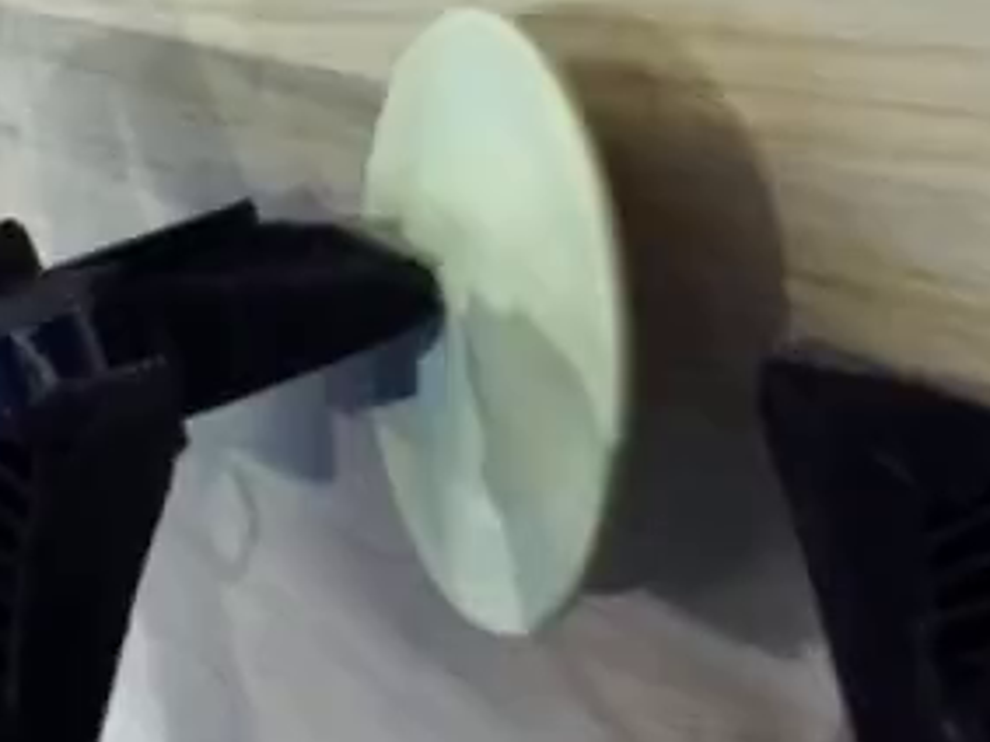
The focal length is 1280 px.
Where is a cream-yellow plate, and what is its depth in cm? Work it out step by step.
Position in the image: (488, 183)
Endpoints: (481, 13), (520, 632)
Apparent size = √((520 − 481)² + (632 − 13)²) = 620 px
True size ≈ 10.8 cm
Distance from the camera = focal length × true size / apparent size = 1280 × 10.8 / 620 = 22.3 cm
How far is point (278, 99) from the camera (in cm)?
32.2
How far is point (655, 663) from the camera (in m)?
0.237
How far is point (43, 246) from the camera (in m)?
0.441
